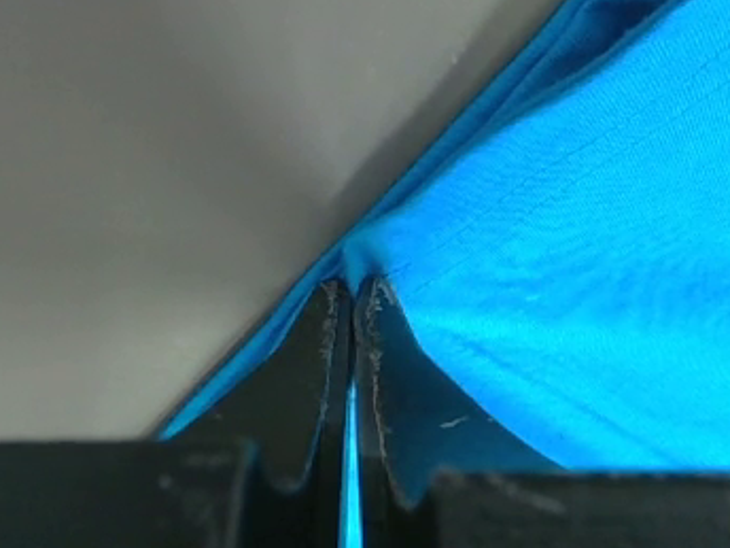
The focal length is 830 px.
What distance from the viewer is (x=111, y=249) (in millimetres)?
138

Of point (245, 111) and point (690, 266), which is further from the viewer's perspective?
point (690, 266)

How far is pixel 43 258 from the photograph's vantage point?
13.6 cm

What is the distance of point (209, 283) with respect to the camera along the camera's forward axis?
5.82 inches

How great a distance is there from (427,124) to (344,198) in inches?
0.76

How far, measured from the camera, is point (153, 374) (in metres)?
0.16

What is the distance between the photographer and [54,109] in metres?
0.12

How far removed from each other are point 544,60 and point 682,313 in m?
0.07

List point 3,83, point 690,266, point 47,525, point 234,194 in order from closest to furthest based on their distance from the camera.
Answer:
point 47,525 → point 3,83 → point 234,194 → point 690,266

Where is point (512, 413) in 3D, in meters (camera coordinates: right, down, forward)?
(0.031, 0.029, 0.177)

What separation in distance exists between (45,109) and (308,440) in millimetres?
69

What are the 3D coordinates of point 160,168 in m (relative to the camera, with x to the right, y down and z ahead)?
(-0.033, -0.017, 0.131)

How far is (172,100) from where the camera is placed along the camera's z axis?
124 mm

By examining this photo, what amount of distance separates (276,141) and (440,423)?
6.3cm

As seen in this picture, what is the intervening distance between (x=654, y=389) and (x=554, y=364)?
29 mm

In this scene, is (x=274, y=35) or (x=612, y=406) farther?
(x=612, y=406)

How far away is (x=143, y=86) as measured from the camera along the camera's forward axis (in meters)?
0.12

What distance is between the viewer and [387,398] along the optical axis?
3.67 inches

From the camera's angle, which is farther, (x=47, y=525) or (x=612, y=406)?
(x=612, y=406)

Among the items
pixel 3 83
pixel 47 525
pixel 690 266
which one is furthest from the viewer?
pixel 690 266

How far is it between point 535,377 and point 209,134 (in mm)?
86

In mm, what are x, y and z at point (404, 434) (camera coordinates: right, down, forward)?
(4, 15, 82)

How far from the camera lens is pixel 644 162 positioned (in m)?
0.15
